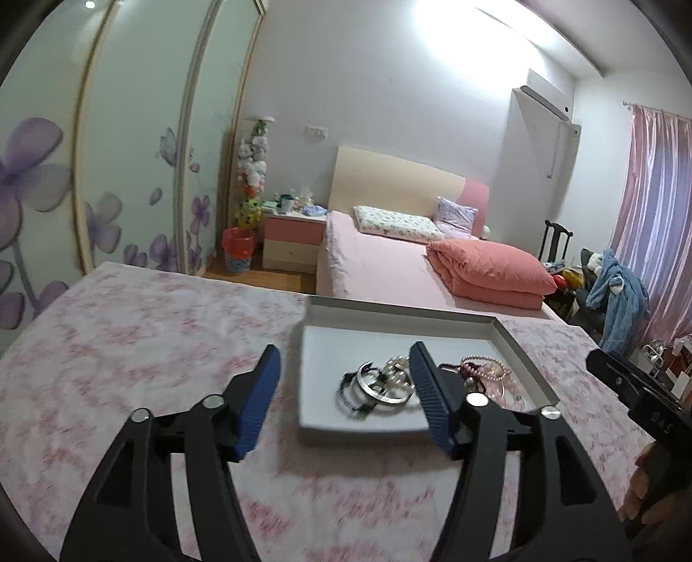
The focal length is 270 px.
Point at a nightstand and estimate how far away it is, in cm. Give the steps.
Location: (292, 234)
Edge pixels: (289, 271), (296, 212)
Apparent size = √((296 − 289)² + (271 − 212)²) = 59 px
Physical size ≈ 46.2 cm
Depth = focal length × physical size / apparent size = 270 × 46.2 / 59 = 211.4 cm
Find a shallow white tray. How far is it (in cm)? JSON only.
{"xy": [344, 334], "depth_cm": 35.4}
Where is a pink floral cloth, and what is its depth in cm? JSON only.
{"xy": [130, 338], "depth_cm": 24.5}
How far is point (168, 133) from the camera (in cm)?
94.8
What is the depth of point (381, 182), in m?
2.08
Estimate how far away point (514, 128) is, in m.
1.96
